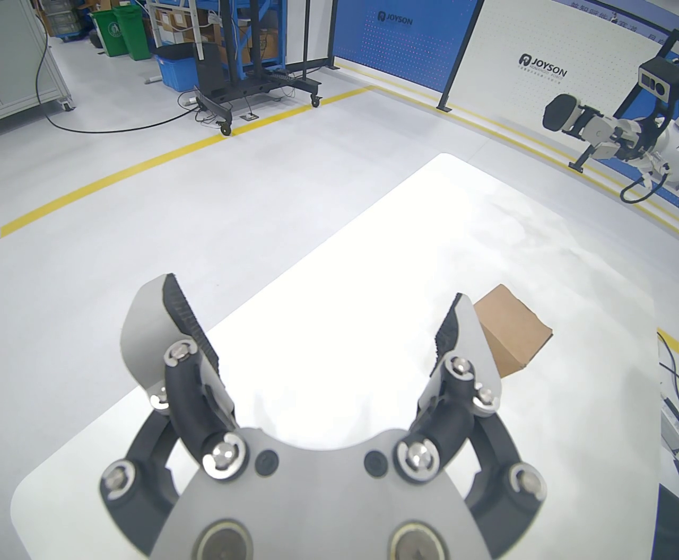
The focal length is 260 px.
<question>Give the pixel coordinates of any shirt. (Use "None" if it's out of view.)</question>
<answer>None</answer>
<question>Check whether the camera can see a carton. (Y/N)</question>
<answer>Y</answer>
